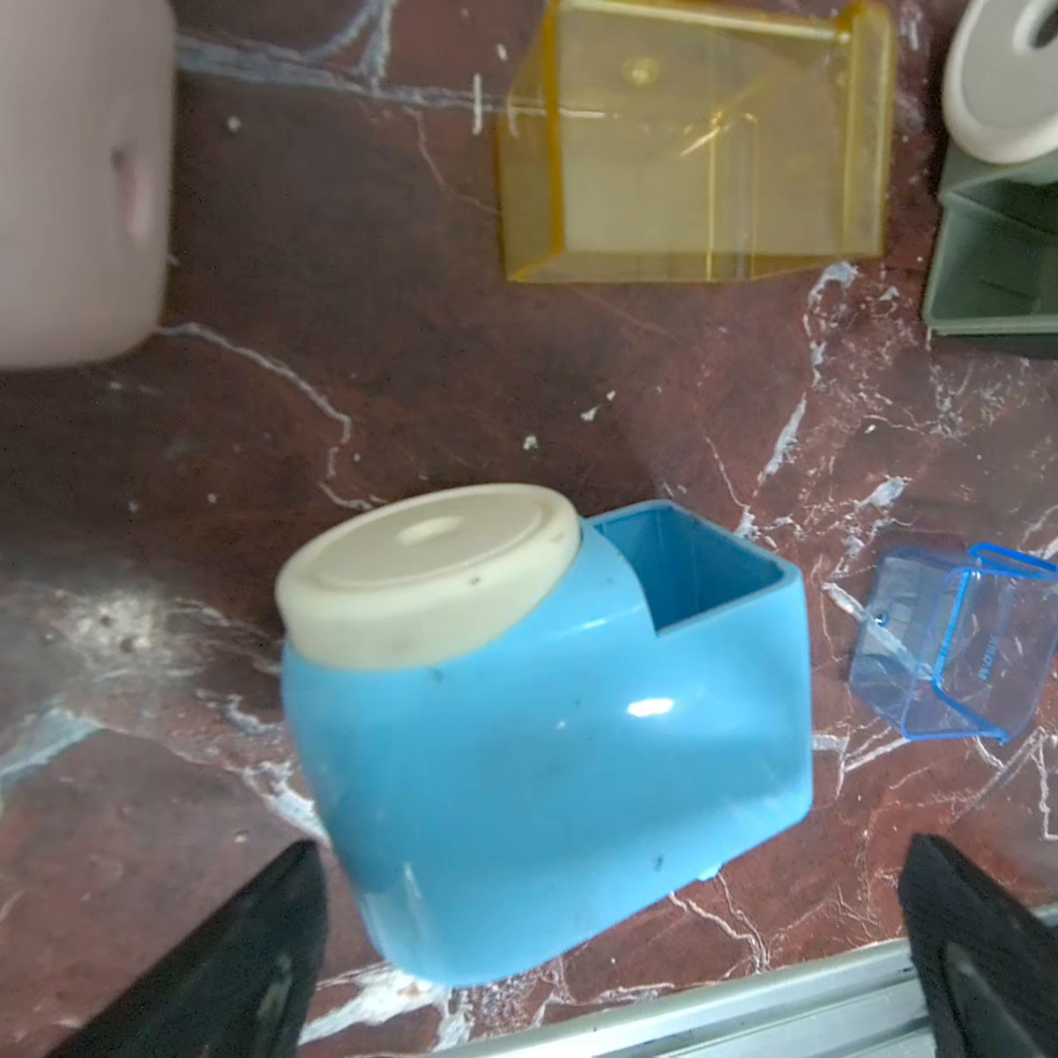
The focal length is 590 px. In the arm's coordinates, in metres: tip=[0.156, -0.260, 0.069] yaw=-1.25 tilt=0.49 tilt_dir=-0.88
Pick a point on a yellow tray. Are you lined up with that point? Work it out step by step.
Yellow tray: at (697, 147)
Where the gripper would land: (616, 860)
Gap right in the image ~ 0.022 m
Gap up in the image ~ 0.100 m
Image right, in the arm's axes = (cos(yaw), sin(yaw)) = (cos(-1.25), sin(-1.25)) = (0.315, -0.949)
Image up, in the arm's axes = (-sin(yaw), cos(yaw)) = (0.949, 0.315)
Move = gap right * image right + gap up * image up = 0.022 * (0.315, -0.949) + 0.100 * (0.949, 0.315) = (0.102, 0.011) m
New position = tip + move = (0.156, -0.260) + (0.102, 0.011) = (0.258, -0.249) m
Length of the move = sqrt(0.102**2 + 0.011**2) = 0.103 m
Lined up (within 0.02 m)? 0.103 >= 0.02, so no
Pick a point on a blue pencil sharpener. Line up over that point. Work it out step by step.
Blue pencil sharpener: at (548, 732)
Where the gripper would land: (616, 860)
Gap right in the image ~ -0.010 m
Gap up in the image ~ 0.024 m
Image right, in the arm's axes = (cos(yaw), sin(yaw)) = (cos(-1.25), sin(-1.25)) = (0.315, -0.949)
Image up, in the arm's axes = (-sin(yaw), cos(yaw)) = (0.949, 0.315)
Move = gap right * image right + gap up * image up = -0.010 * (0.315, -0.949) + 0.024 * (0.949, 0.315) = (0.020, 0.017) m
New position = tip + move = (0.156, -0.260) + (0.020, 0.017) = (0.176, -0.243) m
Length of the move = sqrt(0.020**2 + 0.017**2) = 0.026 m
Lined up to begin with (within 0.02 m)? 0.026 >= 0.02, so no
